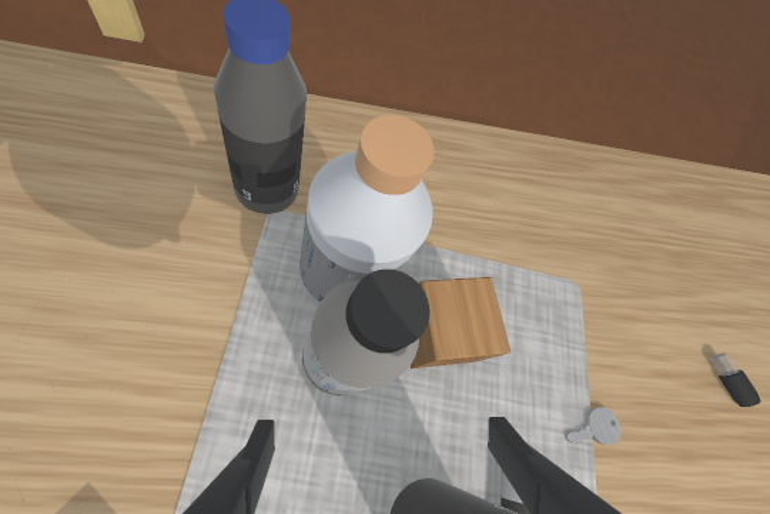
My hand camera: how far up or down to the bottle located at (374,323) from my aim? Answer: 28mm up
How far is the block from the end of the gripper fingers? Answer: approximately 132mm
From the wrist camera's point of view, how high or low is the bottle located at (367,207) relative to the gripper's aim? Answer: 71mm up
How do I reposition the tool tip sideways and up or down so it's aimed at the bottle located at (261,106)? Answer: 55mm left, 126mm up
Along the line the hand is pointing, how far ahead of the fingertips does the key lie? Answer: approximately 148mm
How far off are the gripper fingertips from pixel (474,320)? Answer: approximately 138mm
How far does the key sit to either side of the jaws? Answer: 170mm right
